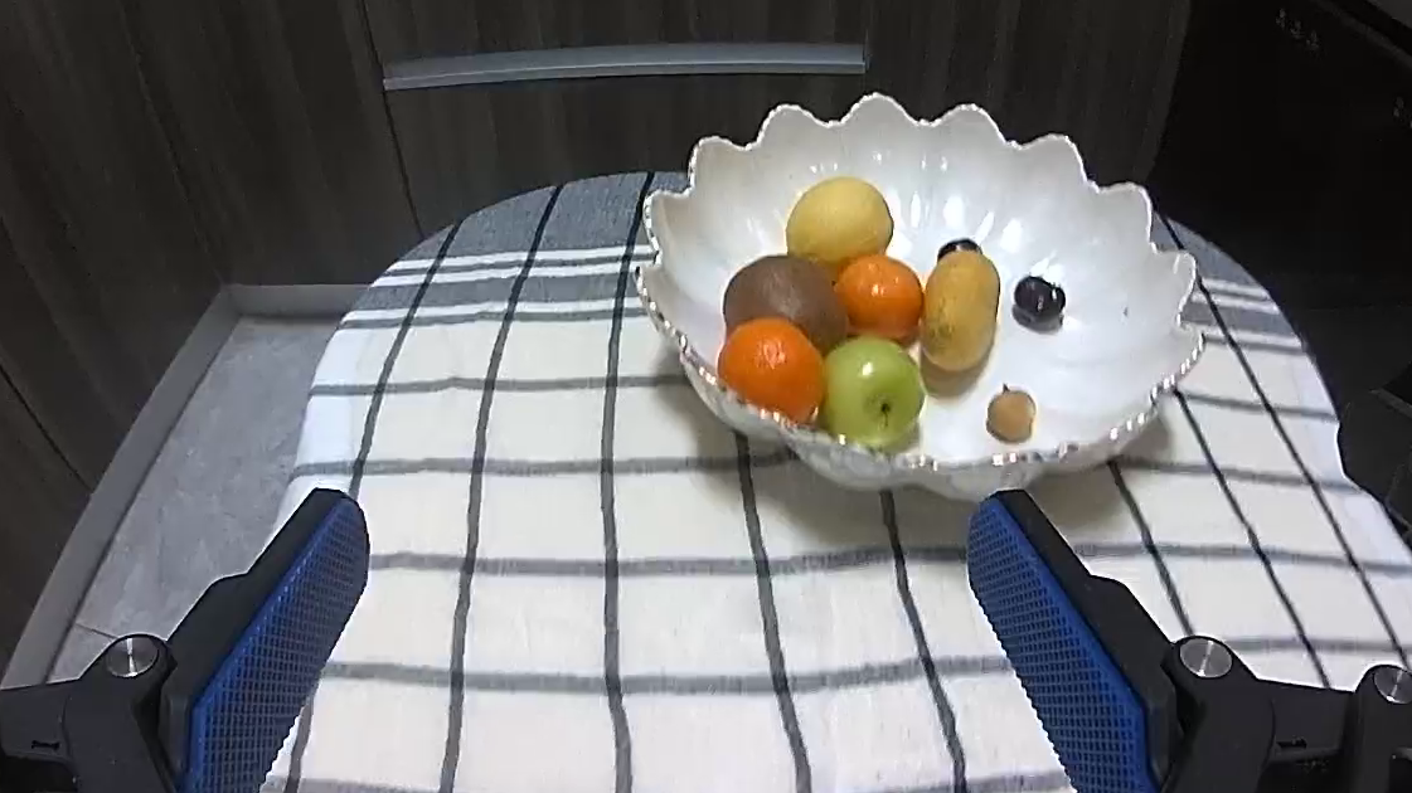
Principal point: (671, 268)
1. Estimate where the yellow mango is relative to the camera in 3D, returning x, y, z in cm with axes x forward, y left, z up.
33.8, -13.5, -1.5
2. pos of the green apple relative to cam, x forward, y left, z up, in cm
31.7, -8.6, -4.5
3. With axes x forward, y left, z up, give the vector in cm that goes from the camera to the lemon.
39.9, -8.9, 3.3
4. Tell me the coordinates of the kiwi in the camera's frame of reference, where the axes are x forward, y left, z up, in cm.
35.1, -5.3, -0.7
